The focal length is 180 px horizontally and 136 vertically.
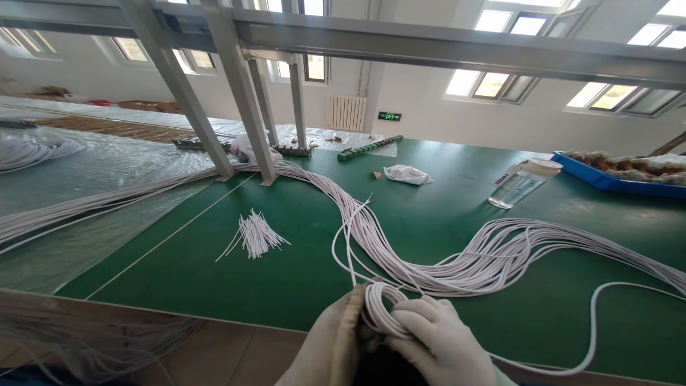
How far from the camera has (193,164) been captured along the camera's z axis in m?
0.691

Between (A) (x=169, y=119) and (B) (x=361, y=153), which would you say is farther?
(A) (x=169, y=119)

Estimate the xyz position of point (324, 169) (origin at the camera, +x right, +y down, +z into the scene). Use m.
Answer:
(-0.074, -0.133, 0.758)

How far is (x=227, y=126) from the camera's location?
109.2 centimetres

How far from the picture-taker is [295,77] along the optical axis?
59.3cm

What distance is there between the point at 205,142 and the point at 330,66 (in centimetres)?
250.7

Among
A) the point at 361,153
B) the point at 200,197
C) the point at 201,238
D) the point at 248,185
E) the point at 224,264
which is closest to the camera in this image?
the point at 224,264

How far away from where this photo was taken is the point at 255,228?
436mm

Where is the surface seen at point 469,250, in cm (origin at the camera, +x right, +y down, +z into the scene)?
(28.9, 17.5, 39.5)

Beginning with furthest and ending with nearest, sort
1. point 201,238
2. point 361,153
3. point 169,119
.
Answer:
point 169,119
point 361,153
point 201,238

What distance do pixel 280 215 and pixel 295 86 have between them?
0.578 metres

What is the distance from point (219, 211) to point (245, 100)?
357 mm

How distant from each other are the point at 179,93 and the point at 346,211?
0.511m

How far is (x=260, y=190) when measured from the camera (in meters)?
0.579

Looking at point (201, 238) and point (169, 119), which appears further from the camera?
point (169, 119)

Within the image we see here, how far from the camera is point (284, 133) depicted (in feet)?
3.353

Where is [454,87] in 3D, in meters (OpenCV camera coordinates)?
(1.638, -2.053, 2.472)

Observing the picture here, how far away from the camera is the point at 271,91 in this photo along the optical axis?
8.462ft

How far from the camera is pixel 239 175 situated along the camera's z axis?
25.16 inches

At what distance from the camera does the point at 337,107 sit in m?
2.689

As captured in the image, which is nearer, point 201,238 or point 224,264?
point 224,264

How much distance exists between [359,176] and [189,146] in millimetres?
742

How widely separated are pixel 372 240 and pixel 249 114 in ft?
1.552
